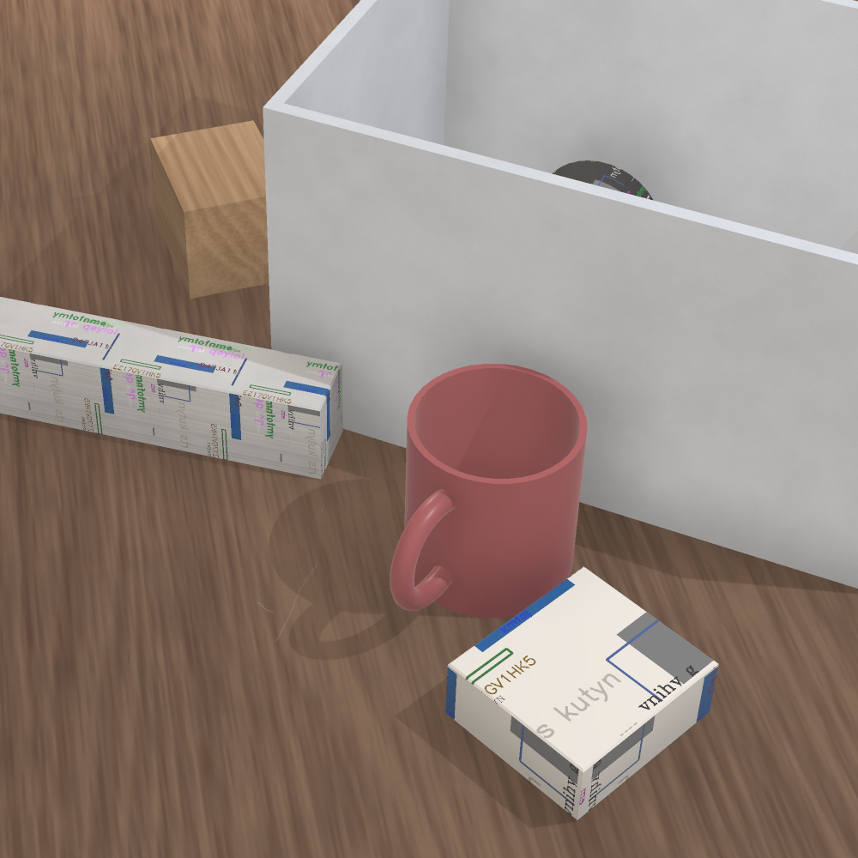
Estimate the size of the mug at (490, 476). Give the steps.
True span: about 11.0 cm
Edge pixels: (476, 616), (503, 364)
Span in pixels = sqrt((503 - 476)^2 + (616 - 364)^2) = 253 px
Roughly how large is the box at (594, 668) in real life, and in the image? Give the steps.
True span: about 8.6 cm
Edge pixels: (514, 767), (643, 609)
Span in pixels = sqrt((643 - 514)^2 + (767 - 609)^2) = 204 px
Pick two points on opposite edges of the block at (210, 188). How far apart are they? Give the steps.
True span: about 8.8 cm
Edge pixels: (206, 128), (219, 292)
Span in pixels = sqrt((219 - 206)^2 + (292 - 128)^2) = 165 px
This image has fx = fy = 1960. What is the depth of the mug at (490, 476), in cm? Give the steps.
Depth = focal length * true span / span in pixels = 1960 * 11.0 / 253 = 85.2 cm
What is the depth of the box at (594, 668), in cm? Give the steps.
Depth = focal length * true span / span in pixels = 1960 * 8.6 / 204 = 82.6 cm
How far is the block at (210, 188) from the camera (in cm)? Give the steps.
Depth = focal length * true span / span in pixels = 1960 * 8.8 / 165 = 104.5 cm
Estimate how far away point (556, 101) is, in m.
1.010
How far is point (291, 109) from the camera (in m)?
0.835
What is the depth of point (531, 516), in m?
0.813
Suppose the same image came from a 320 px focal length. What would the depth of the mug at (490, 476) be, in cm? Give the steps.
Depth = focal length * true span / span in pixels = 320 * 11.0 / 253 = 13.9 cm
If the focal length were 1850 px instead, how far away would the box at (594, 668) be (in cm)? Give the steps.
Depth = focal length * true span / span in pixels = 1850 * 8.6 / 204 = 78.0 cm
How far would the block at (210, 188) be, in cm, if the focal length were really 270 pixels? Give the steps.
Depth = focal length * true span / span in pixels = 270 * 8.8 / 165 = 14.4 cm
